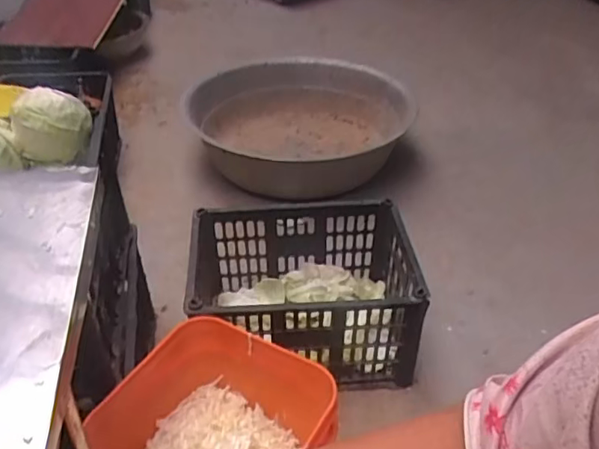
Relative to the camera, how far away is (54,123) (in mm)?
978

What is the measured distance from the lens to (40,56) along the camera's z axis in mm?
2224

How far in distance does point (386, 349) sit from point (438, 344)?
23.0 centimetres

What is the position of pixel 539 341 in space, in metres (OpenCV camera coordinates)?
(0.647, 0.314, 1.514)

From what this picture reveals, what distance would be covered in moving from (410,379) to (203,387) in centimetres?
47.9

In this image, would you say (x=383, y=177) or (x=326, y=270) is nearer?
(x=326, y=270)

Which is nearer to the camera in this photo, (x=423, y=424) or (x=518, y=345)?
(x=423, y=424)

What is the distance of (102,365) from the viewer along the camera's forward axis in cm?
87.4

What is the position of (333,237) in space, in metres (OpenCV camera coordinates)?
(0.083, 0.033, 1.389)

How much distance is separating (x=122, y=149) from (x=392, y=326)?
1.314 metres

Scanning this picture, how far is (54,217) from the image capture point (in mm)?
475

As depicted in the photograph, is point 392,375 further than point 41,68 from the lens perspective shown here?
No

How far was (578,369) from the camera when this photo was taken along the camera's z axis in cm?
27.7

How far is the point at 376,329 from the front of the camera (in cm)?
117.1

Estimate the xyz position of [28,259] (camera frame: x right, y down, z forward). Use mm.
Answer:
(-205, 27, 431)

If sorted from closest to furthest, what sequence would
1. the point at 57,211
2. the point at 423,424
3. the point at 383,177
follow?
the point at 423,424, the point at 57,211, the point at 383,177

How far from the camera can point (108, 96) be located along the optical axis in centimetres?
193.4

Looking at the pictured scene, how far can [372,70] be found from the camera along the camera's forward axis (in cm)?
244.9

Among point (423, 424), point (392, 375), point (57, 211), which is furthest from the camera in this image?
point (392, 375)

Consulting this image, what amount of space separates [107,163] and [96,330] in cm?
37.4

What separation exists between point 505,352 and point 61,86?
1704 mm

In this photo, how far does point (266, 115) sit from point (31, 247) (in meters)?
1.816

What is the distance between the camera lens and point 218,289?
1447 mm
